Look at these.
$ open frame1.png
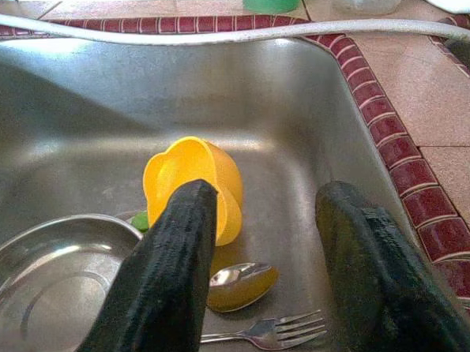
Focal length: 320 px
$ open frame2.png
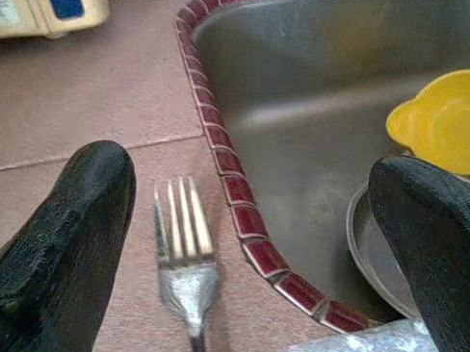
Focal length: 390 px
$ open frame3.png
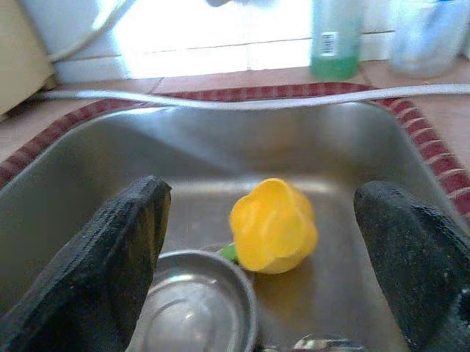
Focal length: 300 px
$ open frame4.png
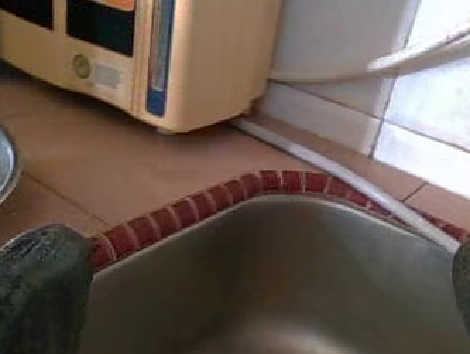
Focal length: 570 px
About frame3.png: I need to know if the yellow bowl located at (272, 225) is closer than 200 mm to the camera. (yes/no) No.
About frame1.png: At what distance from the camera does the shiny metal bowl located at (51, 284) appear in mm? It's about 287 mm away.
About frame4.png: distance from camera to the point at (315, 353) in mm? About 467 mm from the camera.
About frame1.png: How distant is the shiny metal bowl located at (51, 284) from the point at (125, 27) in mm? Somewhere around 258 mm.
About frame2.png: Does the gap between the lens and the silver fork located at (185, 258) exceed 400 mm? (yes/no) No.
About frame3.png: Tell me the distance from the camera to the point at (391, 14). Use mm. The camera is 373 mm from the point at (391, 14).
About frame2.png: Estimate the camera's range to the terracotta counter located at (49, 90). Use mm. Approximately 254 mm.
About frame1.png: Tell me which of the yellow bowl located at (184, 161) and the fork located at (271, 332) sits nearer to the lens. It's the fork.
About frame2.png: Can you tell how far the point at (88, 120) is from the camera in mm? Close to 234 mm.
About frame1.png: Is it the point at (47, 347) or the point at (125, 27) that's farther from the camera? That would be the point at (125, 27).
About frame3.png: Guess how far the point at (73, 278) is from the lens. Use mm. I'd say 56 mm.
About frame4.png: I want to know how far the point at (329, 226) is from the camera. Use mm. 450 mm.
